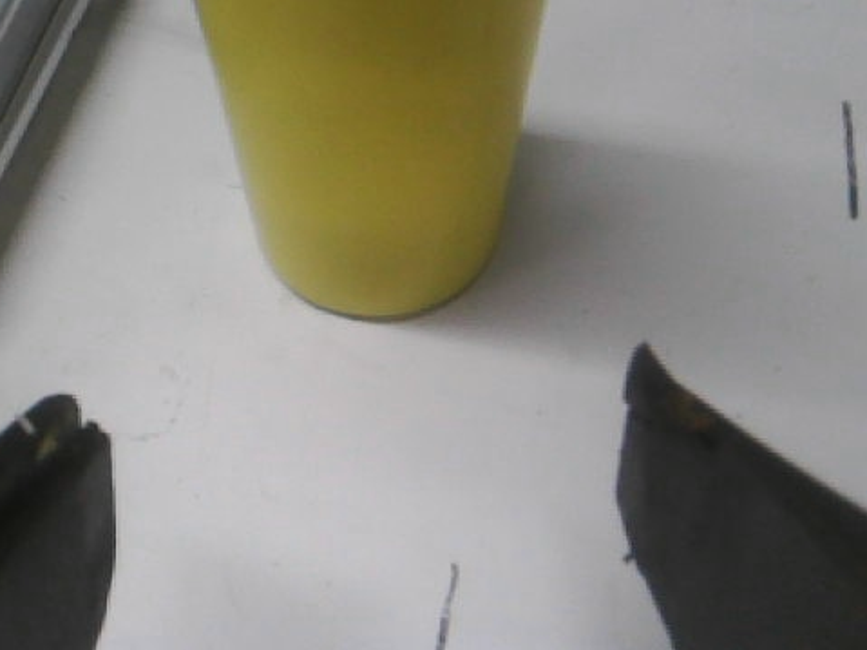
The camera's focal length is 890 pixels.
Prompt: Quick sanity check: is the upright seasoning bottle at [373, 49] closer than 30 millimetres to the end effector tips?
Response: Nope

